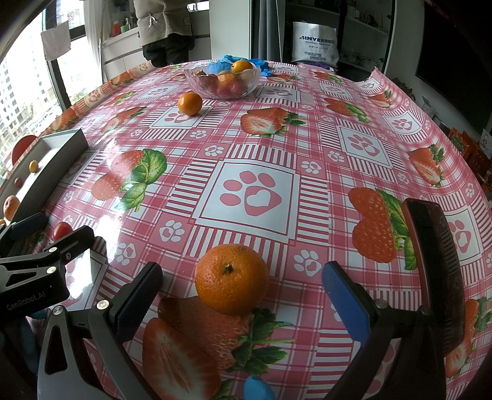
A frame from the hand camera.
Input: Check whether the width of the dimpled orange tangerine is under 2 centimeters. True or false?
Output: false
